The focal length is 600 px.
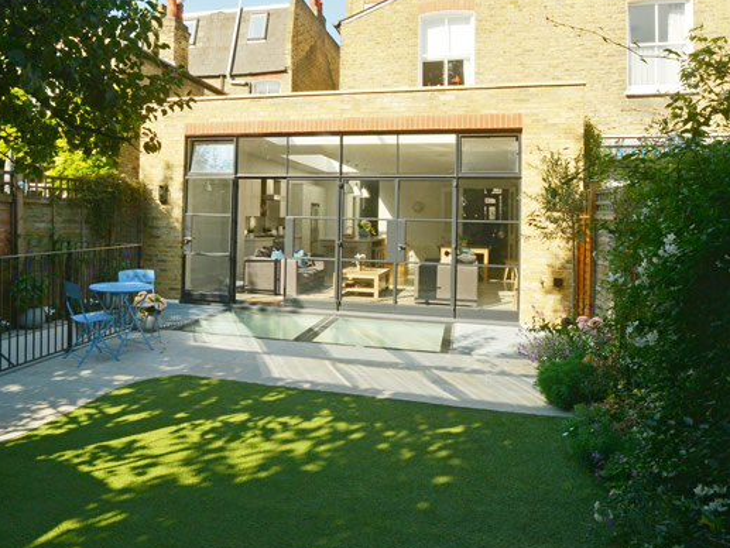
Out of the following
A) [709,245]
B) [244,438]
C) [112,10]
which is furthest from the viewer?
[244,438]

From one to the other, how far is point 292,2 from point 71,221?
495 inches

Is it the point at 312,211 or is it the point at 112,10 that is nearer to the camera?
the point at 112,10

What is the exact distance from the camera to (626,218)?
4363 mm

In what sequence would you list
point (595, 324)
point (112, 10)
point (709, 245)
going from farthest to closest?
point (595, 324)
point (112, 10)
point (709, 245)

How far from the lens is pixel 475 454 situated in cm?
516

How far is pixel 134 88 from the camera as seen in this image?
4.41 metres

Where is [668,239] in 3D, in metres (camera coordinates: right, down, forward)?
(1.45, -0.20, 3.16)

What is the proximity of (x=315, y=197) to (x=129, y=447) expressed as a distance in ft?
25.3

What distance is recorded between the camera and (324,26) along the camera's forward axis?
23351 mm

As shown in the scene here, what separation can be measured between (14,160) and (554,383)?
557cm

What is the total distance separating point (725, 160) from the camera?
277 centimetres

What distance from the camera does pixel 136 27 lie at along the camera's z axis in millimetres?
4251

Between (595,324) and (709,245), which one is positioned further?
(595,324)

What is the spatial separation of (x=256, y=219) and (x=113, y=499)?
342 inches

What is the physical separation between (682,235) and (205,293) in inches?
410

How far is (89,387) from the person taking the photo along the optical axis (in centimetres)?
632

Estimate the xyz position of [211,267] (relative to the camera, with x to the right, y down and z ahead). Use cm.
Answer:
(-324, -18, 1217)

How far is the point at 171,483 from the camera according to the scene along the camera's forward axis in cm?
427

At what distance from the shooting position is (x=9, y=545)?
132 inches

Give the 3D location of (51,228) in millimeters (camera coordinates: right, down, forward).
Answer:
(-5264, -778, 9415)

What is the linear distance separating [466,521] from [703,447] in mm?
1608

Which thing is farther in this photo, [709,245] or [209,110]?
[209,110]
